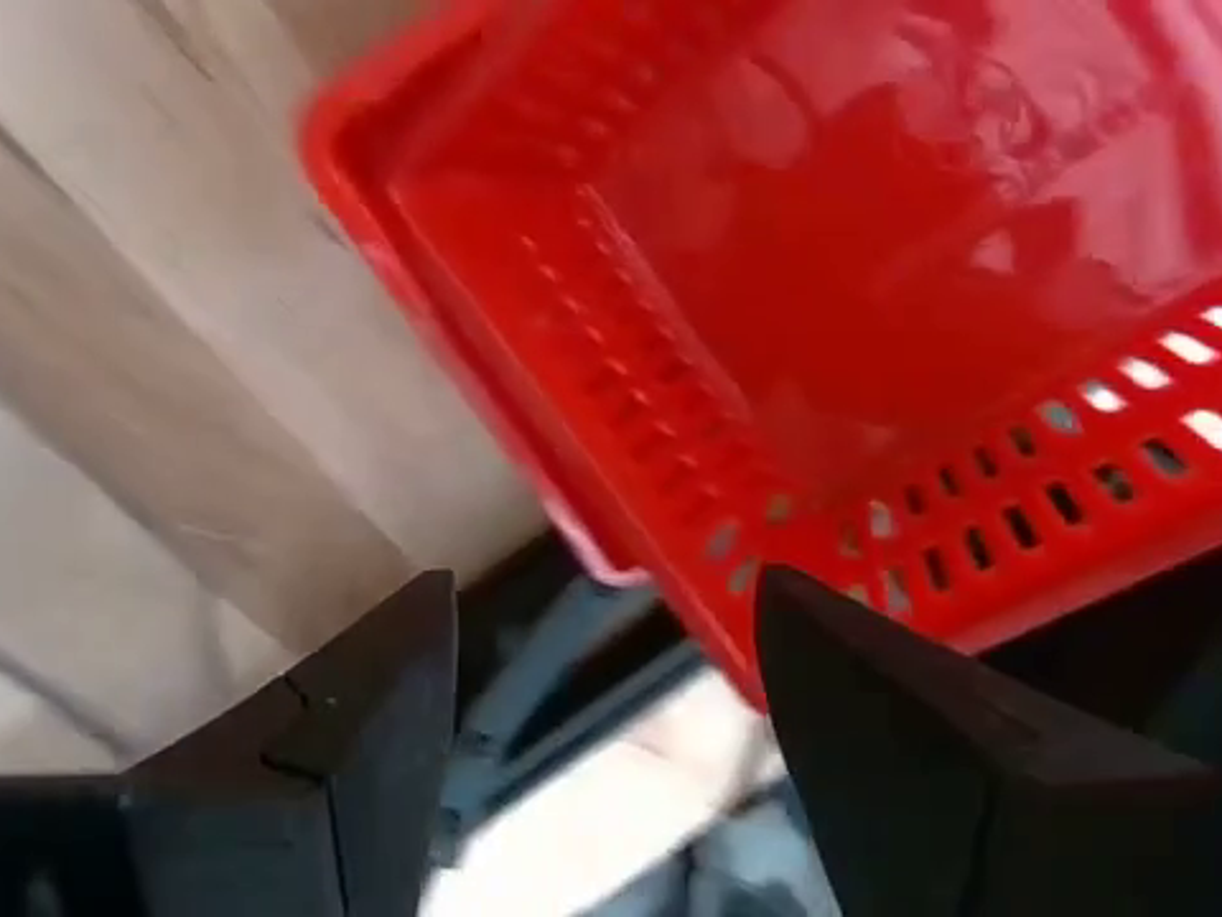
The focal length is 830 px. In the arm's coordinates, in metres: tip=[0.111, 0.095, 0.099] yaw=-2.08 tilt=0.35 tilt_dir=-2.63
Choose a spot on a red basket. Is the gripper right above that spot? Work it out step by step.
Red basket: at (905, 304)
Where the gripper would land: (440, 299)
Error right in the image ~ 0.093 m
Error up in the image ~ 0.007 m
Image right, in the arm's axes = (cos(yaw), sin(yaw)) = (cos(-2.08), sin(-2.08)) = (-0.487, -0.873)
Image up, in the arm's axes = (-sin(yaw), cos(yaw)) = (0.873, -0.487)
Move = error right * image right + error up * image up = 0.093 * (-0.487, -0.873) + 0.007 * (0.873, -0.487) = (-0.039, -0.085) m
New position = tip + move = (0.111, 0.095) + (-0.039, -0.085) = (0.072, 0.010) m
Length of the move = sqrt((-0.039)**2 + (-0.085)**2) = 0.094 m
Lined up (within 0.02 m)? 0.094 >= 0.02, so no
